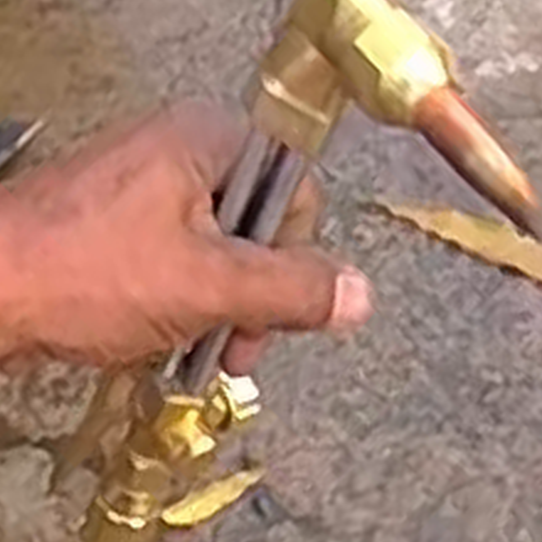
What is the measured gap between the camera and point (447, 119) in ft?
1.112

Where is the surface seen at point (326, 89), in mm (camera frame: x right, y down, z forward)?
(15, -49, 376)

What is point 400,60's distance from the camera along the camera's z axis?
34.2cm

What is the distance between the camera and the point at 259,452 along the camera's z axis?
83.2 cm

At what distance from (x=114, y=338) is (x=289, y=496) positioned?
439 millimetres

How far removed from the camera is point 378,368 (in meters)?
0.874

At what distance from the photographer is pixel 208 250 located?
1.298 ft

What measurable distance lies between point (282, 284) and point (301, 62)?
0.219ft

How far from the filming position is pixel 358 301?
434 millimetres

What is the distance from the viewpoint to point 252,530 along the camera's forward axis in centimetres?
79.7

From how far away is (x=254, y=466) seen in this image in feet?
2.704

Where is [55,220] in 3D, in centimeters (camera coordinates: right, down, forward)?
(-6.1, -1.4, 39.2)

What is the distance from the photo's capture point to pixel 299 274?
0.414 metres

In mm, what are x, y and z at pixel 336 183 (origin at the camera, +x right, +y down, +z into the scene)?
(46, -62, 994)
